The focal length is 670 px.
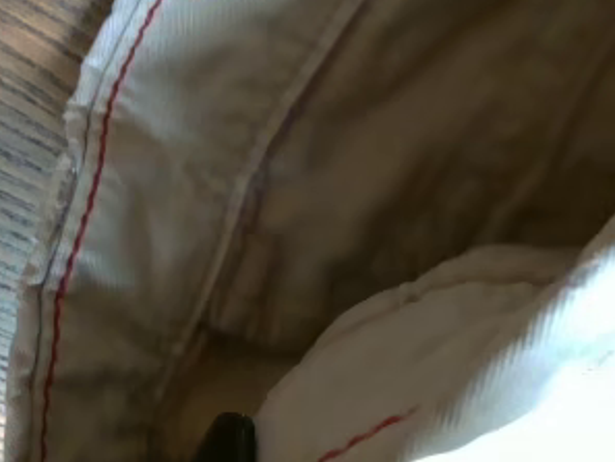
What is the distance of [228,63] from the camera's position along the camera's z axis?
12.5cm

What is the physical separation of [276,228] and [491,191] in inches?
1.83

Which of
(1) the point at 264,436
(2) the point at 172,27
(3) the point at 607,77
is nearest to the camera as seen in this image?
(1) the point at 264,436

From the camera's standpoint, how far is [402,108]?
0.445 feet

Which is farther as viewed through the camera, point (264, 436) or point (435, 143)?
point (435, 143)

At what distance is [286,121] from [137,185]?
0.103ft

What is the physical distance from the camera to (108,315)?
0.424ft

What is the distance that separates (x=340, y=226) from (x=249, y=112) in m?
0.031

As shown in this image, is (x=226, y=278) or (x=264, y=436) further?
(x=226, y=278)

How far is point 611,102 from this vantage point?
142 mm

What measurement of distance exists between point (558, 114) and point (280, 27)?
0.200 feet

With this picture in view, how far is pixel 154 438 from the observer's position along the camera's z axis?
136 millimetres

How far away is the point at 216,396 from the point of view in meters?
0.138

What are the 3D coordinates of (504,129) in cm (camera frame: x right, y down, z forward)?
(4.0, -2.1, 14.1)

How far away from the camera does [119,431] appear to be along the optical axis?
0.438 feet

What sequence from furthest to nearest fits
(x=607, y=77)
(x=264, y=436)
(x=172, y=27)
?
(x=607, y=77)
(x=172, y=27)
(x=264, y=436)

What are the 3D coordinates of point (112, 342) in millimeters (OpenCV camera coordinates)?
(-38, 22, 130)

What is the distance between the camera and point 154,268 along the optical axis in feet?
0.434

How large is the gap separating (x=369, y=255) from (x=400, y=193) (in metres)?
0.015

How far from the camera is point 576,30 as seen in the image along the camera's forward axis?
5.37 inches

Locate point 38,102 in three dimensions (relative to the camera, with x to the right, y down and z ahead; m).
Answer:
(-0.050, -0.024, 0.122)

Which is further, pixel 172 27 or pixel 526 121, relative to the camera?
pixel 526 121

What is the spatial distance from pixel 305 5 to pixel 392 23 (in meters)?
0.017
